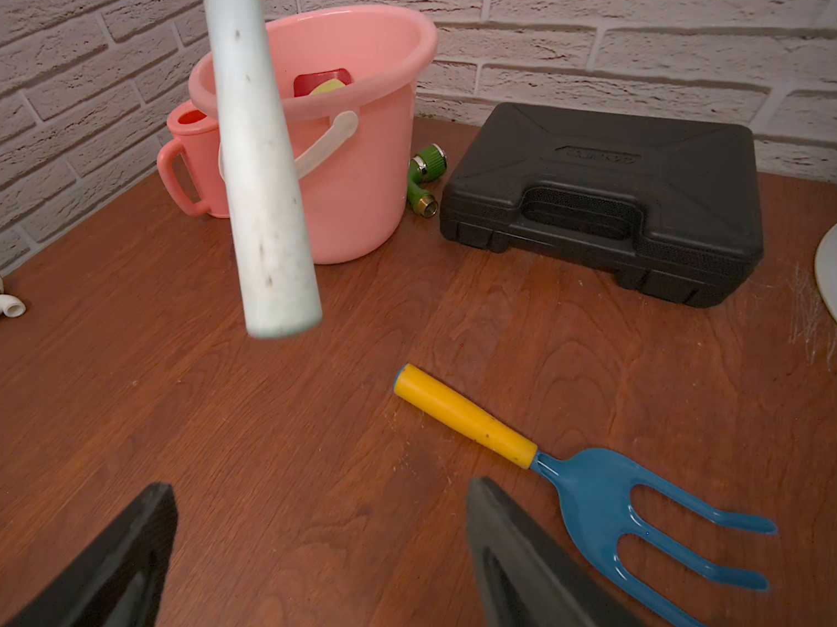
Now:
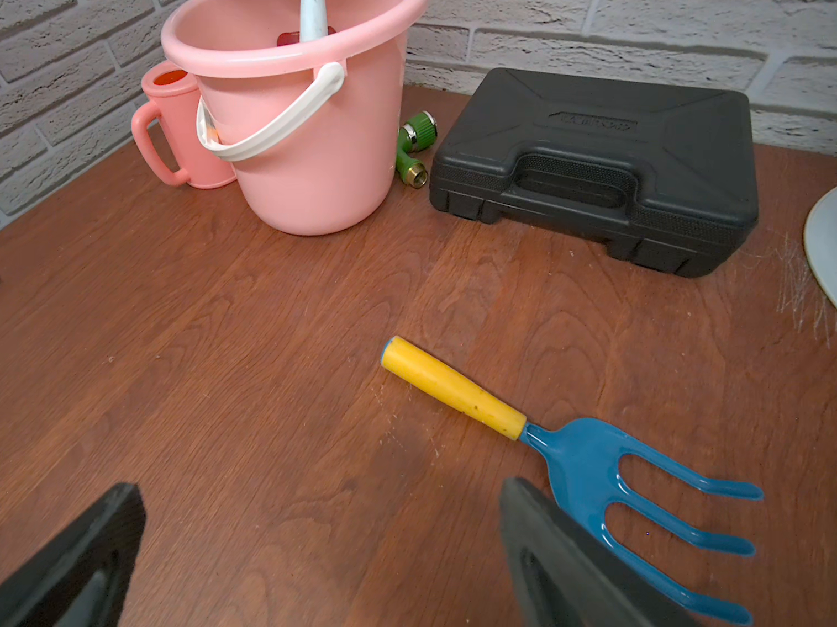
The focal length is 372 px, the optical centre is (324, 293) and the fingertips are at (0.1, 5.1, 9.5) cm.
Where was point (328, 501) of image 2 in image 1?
[343, 527]
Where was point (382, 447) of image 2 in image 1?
[395, 473]
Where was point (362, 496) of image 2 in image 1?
[376, 522]
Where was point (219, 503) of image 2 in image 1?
[237, 526]
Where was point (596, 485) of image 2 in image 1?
[609, 516]
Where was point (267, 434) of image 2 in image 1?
[284, 459]
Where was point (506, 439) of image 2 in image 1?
[518, 467]
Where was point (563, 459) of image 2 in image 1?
[574, 489]
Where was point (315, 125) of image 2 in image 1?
[331, 165]
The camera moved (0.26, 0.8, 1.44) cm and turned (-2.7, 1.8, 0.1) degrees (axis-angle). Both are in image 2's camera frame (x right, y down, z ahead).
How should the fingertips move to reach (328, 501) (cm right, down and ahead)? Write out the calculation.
Same point in image 1: (343, 527)
Lens distortion: small
Corrected for the turn = (343, 527) rotated by (2.7, -1.8, -0.1) degrees = (331, 503)
Shift in x = 331 − 328 = 3 px, too small to triangulate
Depth by eye ≈ 24.6 cm
Right of the camera ≈ 0.3 cm
Down from the camera ≈ 12.9 cm
From the fingertips = (right, down, depth) − fingertips = (0.3, 12.9, 24.6) − (0.1, 5.1, 9.5) = (0.2, 7.8, 15.1) cm
Is that point where the fingertips would close? no
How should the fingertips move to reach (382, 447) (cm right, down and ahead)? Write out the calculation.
Same point in image 1: (395, 473)
Lens distortion: small
Corrected for the turn = (395, 473) rotated by (2.7, -1.8, -0.1) degrees = (382, 451)
Shift in y = 451 − 447 = 4 px, too small to triangulate
Depth by eye ≈ 26.1 cm
Right of the camera ≈ 4.0 cm
Down from the camera ≈ 10.1 cm
From the fingertips = (right, down, depth) − fingertips = (4.0, 10.1, 26.1) − (0.1, 5.1, 9.5) = (3.9, 5.0, 16.6) cm
Is that point where the fingertips would close? no
